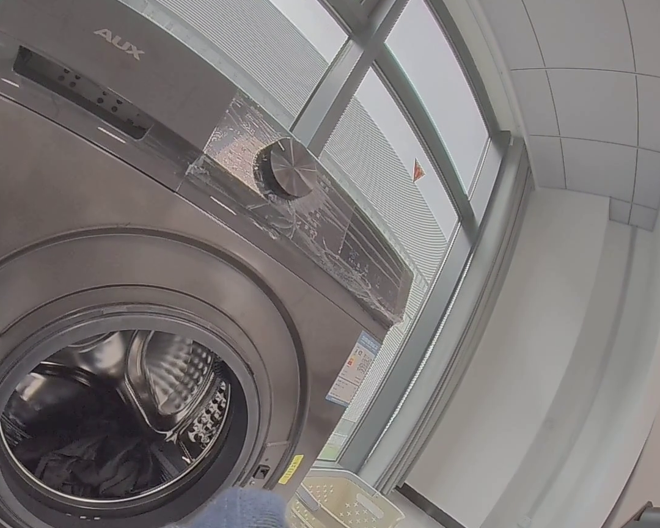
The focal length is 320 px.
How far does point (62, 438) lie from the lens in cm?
33.4

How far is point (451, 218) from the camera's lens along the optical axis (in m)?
2.346

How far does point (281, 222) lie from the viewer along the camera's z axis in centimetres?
31.9

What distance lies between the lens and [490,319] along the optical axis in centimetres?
247.9

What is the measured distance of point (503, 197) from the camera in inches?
97.08

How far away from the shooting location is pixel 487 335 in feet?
7.986

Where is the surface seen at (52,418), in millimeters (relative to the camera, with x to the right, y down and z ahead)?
(-492, 260, 379)

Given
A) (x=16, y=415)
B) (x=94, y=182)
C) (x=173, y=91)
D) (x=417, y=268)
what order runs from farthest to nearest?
(x=417, y=268), (x=16, y=415), (x=173, y=91), (x=94, y=182)

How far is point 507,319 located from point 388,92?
183.3cm

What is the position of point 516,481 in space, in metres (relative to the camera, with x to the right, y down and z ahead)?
(1.511, 1.475, 1.932)

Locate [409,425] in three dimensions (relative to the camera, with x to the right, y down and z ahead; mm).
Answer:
(563, 1015, 1929)

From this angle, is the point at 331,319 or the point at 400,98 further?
the point at 400,98

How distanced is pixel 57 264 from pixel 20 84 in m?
0.144

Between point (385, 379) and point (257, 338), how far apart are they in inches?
77.00

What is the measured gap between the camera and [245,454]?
0.344 meters

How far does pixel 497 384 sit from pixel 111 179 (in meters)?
2.653

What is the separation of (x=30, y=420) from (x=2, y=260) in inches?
17.58

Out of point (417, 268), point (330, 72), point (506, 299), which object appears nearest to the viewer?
point (330, 72)

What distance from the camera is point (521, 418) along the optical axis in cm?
203.8

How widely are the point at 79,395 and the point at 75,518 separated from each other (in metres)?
0.262

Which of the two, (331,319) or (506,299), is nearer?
(331,319)

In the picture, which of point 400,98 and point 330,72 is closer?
point 330,72

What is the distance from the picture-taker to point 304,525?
22.56 inches
